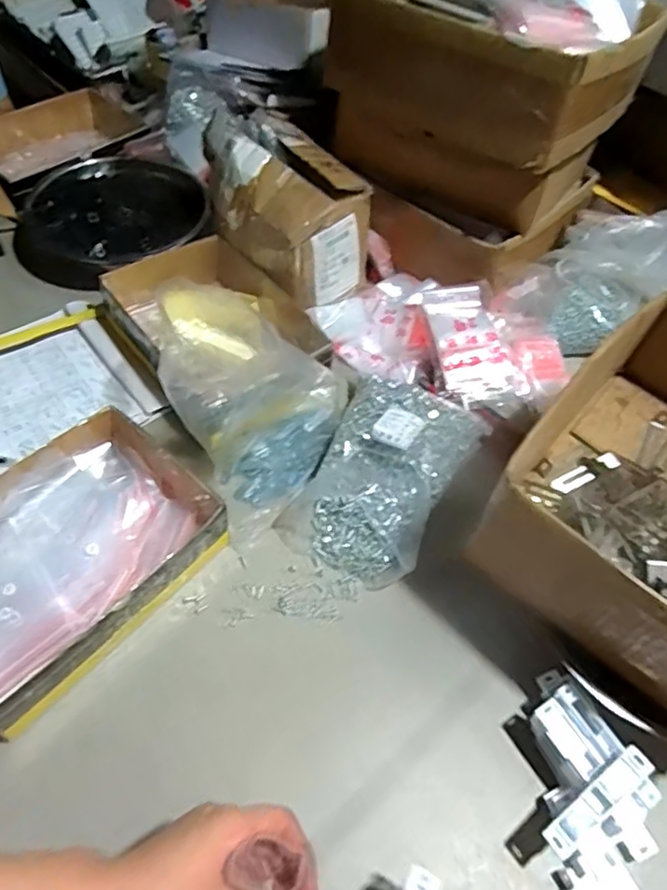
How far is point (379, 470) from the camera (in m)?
0.617
